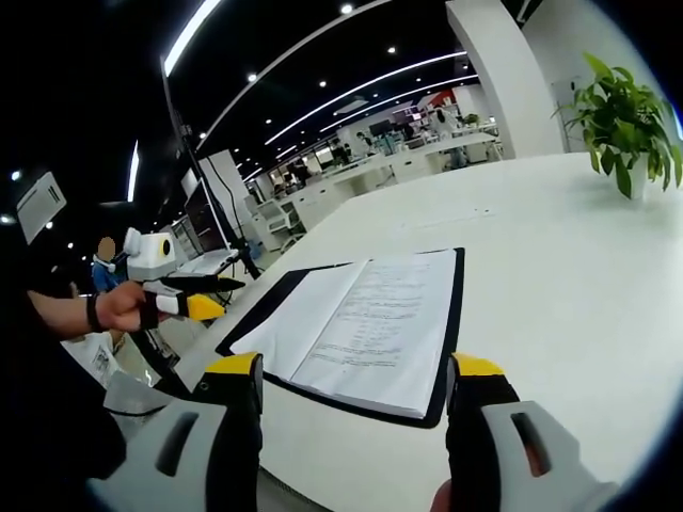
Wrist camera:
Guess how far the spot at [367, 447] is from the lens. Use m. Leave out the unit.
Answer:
0.164
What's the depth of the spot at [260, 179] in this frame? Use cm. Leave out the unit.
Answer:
508.7
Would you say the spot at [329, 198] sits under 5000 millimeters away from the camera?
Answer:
yes
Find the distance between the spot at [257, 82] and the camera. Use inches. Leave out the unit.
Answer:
89.2
